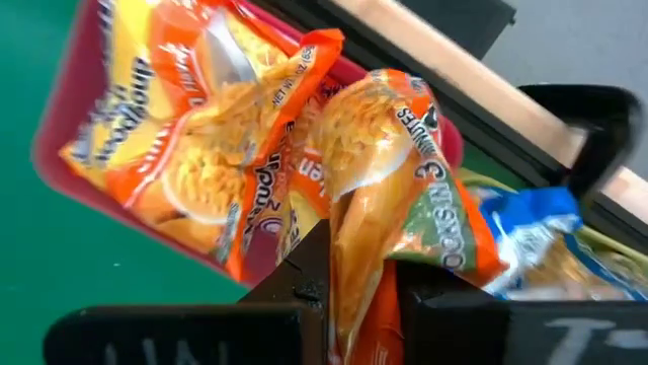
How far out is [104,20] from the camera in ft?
0.473

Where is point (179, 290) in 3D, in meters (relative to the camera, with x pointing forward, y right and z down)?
(0.248, -0.108, 0.081)

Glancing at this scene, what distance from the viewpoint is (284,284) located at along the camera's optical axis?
65 millimetres

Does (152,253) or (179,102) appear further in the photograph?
(152,253)

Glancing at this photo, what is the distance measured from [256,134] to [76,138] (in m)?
0.096

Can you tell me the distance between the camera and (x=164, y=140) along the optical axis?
144mm

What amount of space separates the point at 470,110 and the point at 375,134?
0.453 feet

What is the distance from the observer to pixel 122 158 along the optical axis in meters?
0.146

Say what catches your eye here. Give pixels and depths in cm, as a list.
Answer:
- orange packet (380, 203): 8.0 cm

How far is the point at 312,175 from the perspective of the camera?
0.117 metres

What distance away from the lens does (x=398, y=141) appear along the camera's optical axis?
0.283ft

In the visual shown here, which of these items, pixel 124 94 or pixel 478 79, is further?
pixel 478 79

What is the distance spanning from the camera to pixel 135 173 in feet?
0.471

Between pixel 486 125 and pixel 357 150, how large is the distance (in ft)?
0.485

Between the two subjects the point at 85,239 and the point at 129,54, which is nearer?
the point at 129,54

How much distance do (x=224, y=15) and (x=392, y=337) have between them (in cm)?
13.8

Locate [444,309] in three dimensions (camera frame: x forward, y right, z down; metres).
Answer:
(0.055, 0.021, 0.021)

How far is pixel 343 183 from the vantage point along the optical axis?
0.290 ft
